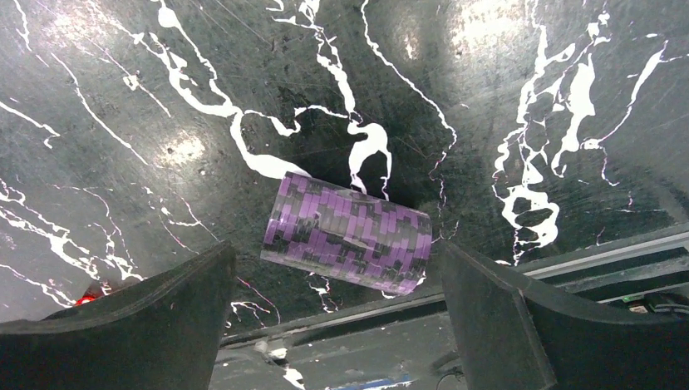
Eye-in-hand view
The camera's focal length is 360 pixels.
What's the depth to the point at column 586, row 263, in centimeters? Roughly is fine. Roughly 20 centimeters.
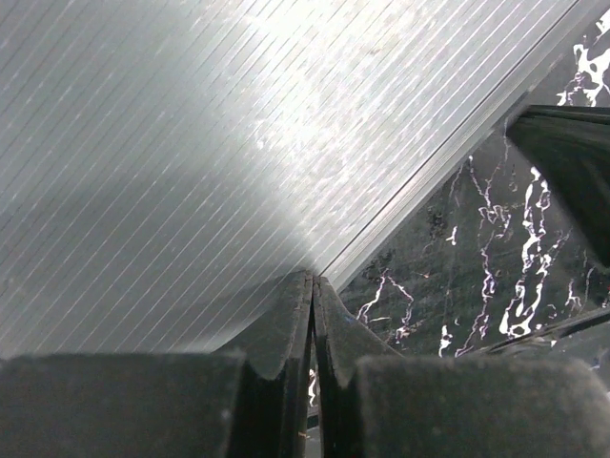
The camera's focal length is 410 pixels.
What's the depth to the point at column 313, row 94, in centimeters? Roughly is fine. Roughly 12 centimeters.
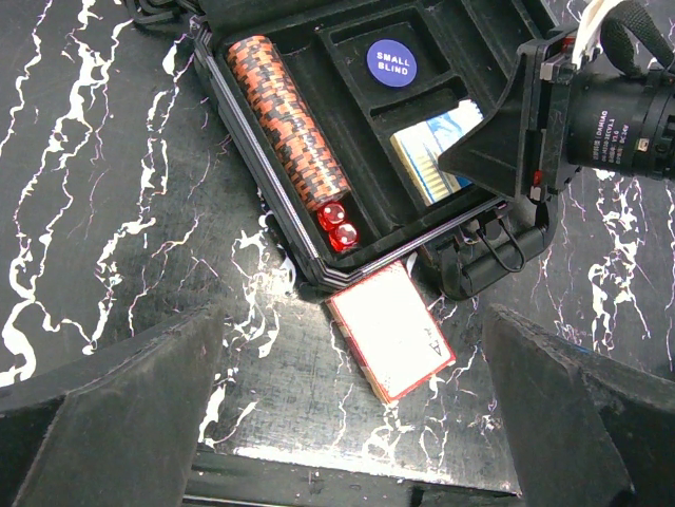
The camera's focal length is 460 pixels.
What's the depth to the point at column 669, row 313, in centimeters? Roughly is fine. Roughly 44 centimeters.
